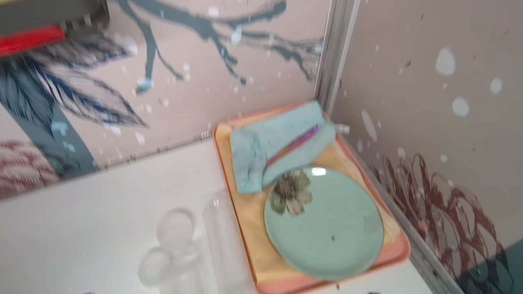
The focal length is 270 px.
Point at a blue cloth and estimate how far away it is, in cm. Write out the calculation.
Pixel: (257, 142)
Opposite edges: (232, 165), (335, 129)
Size in the image = sqrt((335 - 232)^2 + (165 - 129)^2) = 109 px
Actual size: about 23.7 cm
Depth = focal length * actual size / size in the image = 270 * 23.7 / 109 = 58.7 cm
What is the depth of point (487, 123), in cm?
34.8
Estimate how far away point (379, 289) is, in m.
0.418
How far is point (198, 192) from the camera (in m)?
0.553
